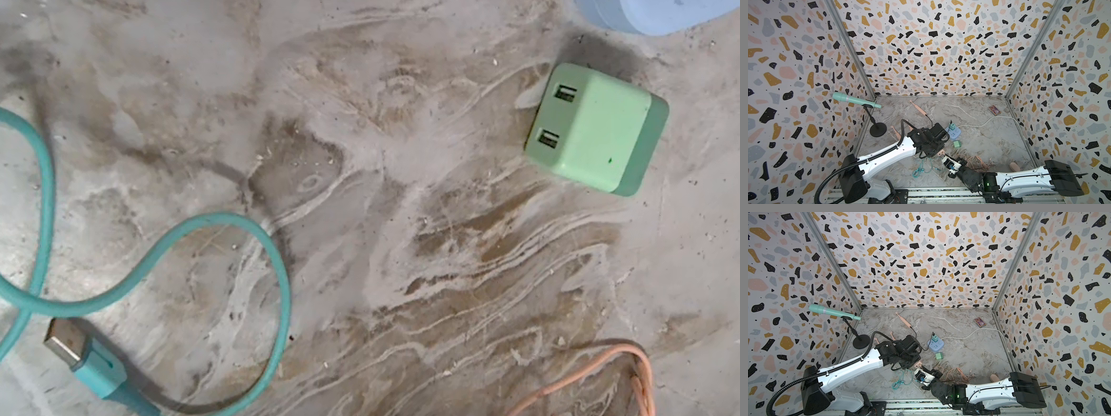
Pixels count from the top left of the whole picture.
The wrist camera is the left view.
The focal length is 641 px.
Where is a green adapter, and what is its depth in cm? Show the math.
Pixel: (595, 131)
Endpoints: (538, 107), (652, 153)
Size in the image = √((652 - 538)² + (153 - 107)²) = 123 px
Actual size ≈ 5.0 cm
Depth = focal length × actual size / size in the image = 641 × 5.0 / 123 = 26.1 cm
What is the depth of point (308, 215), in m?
0.24
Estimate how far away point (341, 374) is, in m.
0.27
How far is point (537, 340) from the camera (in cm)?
30.9
